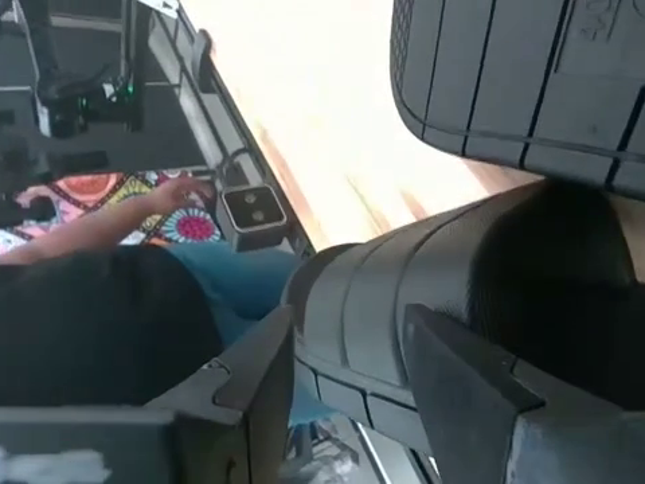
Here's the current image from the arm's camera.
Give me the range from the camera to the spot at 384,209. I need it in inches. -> Around 10.3 inches
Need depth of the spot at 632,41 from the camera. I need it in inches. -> Around 3.6 inches
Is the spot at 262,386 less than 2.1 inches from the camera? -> No
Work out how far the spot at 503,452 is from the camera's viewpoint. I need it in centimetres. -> Around 6.4 centimetres
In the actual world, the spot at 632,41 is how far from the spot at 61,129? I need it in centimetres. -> Around 74.3 centimetres
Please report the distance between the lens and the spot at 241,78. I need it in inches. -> Around 15.5 inches
